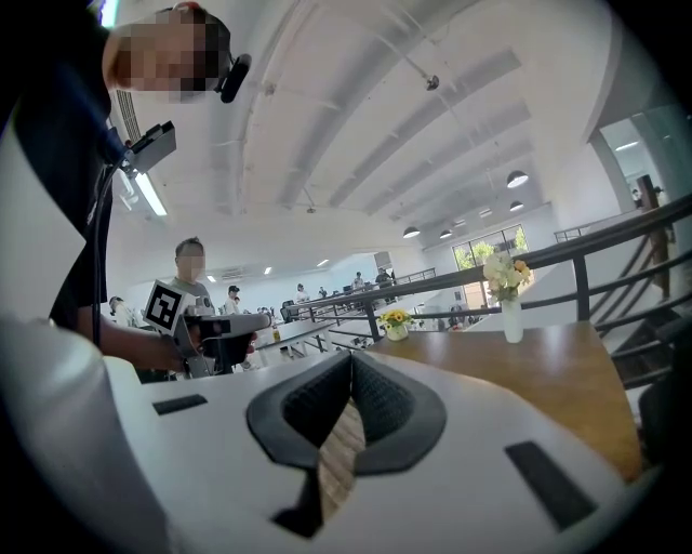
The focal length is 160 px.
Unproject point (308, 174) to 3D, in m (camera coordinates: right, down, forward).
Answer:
(-0.883, -1.992, 2.993)

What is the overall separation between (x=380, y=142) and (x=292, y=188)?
2218mm

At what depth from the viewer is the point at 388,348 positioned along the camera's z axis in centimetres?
79.0

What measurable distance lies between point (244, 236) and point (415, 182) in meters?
5.021

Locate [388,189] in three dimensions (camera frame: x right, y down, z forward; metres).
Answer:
(1.128, -2.517, 4.626)

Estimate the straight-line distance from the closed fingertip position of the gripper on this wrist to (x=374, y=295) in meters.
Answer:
1.237

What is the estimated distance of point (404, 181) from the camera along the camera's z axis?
4.264 metres

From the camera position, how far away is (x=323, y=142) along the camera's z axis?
2.370 metres

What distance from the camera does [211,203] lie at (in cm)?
269.2

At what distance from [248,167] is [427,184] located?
4.686 metres

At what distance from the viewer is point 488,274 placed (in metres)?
0.448

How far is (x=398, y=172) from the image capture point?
389.1 centimetres

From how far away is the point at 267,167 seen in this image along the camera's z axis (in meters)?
2.606

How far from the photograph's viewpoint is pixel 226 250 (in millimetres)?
3887

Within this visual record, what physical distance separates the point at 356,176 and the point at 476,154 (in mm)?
3239

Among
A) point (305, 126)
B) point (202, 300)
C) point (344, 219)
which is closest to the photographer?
point (202, 300)

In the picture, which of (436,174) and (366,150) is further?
(436,174)

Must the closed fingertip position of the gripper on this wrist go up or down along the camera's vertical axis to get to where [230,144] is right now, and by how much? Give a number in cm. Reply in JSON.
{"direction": "up", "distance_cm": 188.6}

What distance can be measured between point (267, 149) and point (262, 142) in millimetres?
195

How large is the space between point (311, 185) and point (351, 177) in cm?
103.6

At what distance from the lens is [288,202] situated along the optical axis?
3.860 meters

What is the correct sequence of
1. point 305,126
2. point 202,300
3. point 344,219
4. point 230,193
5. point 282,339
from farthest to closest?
point 344,219, point 230,193, point 305,126, point 282,339, point 202,300

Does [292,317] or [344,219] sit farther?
[344,219]

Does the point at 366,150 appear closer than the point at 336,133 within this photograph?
No

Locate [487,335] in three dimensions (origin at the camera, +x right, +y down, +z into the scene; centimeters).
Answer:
(58.2, 27.6, 55.7)

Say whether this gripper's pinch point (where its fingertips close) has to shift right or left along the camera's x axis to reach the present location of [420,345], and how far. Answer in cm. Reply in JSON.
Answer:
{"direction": "right", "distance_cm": 33.5}

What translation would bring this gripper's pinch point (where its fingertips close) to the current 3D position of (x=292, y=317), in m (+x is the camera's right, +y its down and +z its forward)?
(-1.449, 1.065, 3.681)
